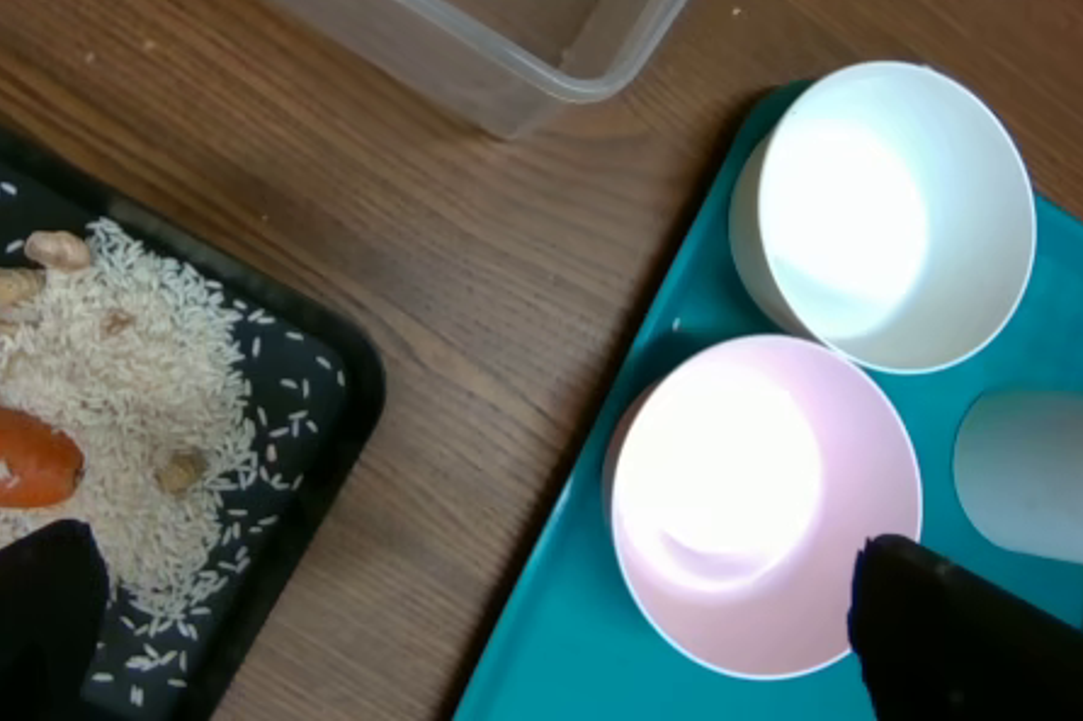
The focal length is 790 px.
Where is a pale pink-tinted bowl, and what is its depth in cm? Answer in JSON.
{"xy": [761, 474], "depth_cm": 32.4}
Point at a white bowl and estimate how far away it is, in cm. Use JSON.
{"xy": [885, 195], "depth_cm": 34.7}
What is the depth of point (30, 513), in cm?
26.9
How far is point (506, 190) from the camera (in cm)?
32.1
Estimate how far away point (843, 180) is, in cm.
34.6
